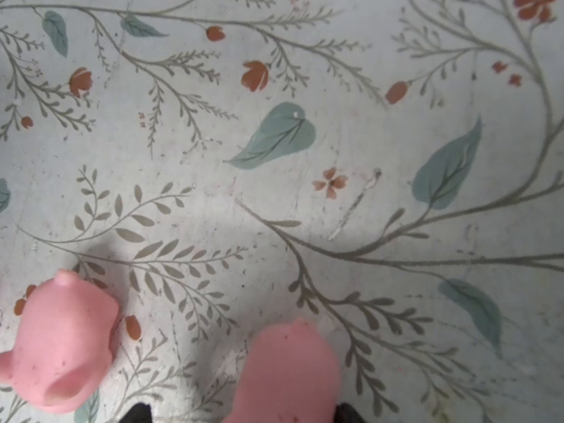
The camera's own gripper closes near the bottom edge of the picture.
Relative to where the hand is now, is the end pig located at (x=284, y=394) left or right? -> Right.
